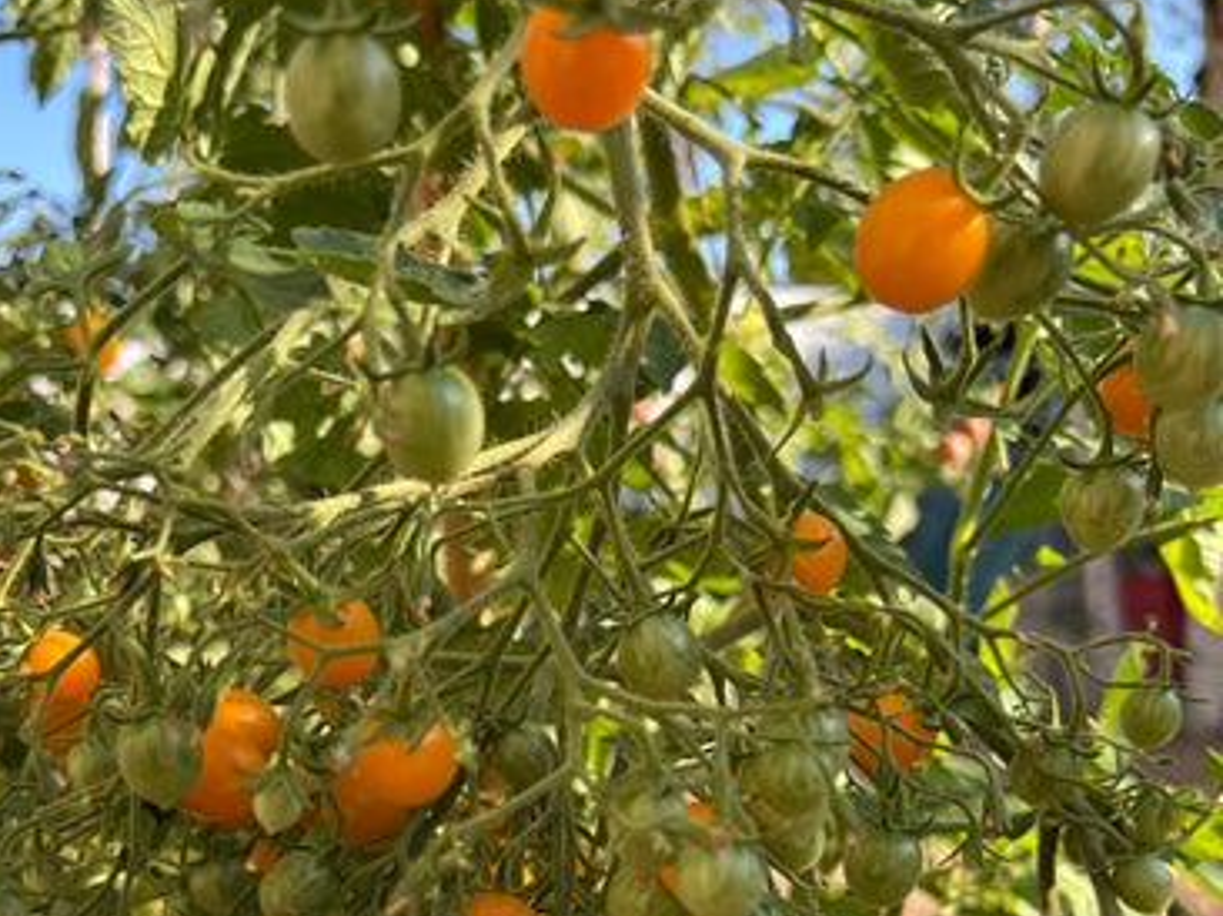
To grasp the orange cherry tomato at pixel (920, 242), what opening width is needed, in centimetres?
2.3 cm, roughly.

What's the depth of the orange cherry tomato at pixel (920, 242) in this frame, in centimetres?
Maybe 43.9 cm.

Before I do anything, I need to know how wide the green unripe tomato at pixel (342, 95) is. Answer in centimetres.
It's about 2.0 cm across.

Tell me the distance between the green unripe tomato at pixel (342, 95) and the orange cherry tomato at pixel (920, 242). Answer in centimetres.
Somewhere around 11.6 cm.

